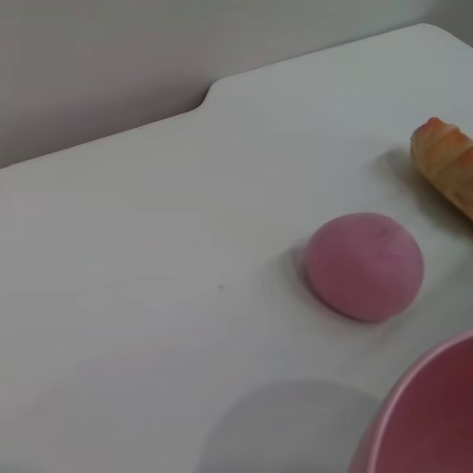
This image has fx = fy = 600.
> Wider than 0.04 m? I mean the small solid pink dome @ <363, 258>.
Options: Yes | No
Yes
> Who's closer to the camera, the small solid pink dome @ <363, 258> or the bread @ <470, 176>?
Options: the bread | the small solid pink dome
the small solid pink dome
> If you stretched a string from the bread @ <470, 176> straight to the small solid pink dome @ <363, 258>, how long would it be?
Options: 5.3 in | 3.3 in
5.3 in
